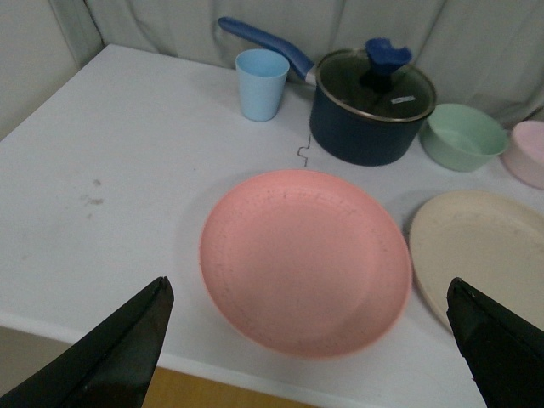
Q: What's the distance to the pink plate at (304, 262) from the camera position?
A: It's about 0.378 m away.
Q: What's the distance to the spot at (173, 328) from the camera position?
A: It's about 0.323 m away.
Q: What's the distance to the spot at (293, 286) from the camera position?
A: It's about 0.359 m away.
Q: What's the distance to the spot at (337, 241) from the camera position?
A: It's about 0.399 m away.
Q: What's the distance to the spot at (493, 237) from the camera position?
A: It's about 0.420 m away.
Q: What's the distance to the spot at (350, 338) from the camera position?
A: It's about 0.322 m away.
